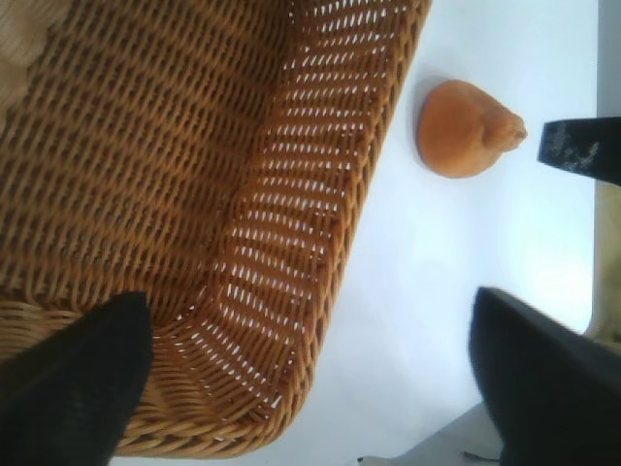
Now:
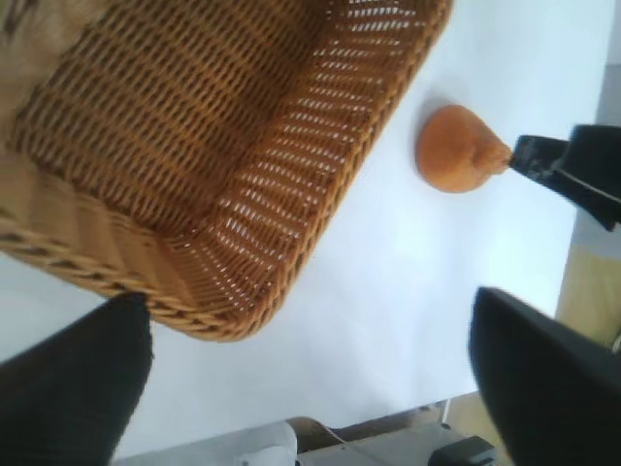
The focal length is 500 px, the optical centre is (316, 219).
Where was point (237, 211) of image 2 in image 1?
[235, 275]
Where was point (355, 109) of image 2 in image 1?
[345, 127]
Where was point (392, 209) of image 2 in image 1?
[406, 211]
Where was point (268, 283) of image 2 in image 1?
[289, 362]
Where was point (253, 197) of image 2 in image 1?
[250, 255]
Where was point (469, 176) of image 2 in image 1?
[480, 157]
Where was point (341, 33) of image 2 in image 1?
[309, 37]
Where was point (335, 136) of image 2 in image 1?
[328, 165]
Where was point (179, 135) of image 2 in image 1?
[150, 206]
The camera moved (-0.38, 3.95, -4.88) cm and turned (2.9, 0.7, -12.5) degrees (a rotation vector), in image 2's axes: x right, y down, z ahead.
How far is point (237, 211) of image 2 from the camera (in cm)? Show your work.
Match in image 1: (235, 275)
Lens distortion: small
With the camera's turn undone = (235, 275) rotated by (-2.9, -0.7, 12.5) degrees = (215, 281)
Shift in y = 281 - 211 = 70 px
Pixels from centre = 281 - 219 = 62 px
Depth = (focal length × move down - pixels from centre × move ahead) / shift = (500 × 3.95 - 62 × (-4.88)) / 70 = (1975 - (-302.56)) / 70 = 2277.56 / 70 = 32.5 cm
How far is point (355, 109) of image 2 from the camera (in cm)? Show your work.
Match in image 1: (345, 127)
Lens distortion: small
With the camera's turn undone = (345, 127) rotated by (-2.9, -0.7, 12.5) degrees = (355, 161)
Shift in y = 161 - 109 = 52 px
Pixels from centre = 161 - 219 = -58 px
Depth = (focal length × move down - pixels from centre × move ahead) / shift = (500 × 3.95 - (-58) × (-4.88)) / 52 = (1975 - 283.04) / 52 = 1691.96 / 52 = 32.5 cm
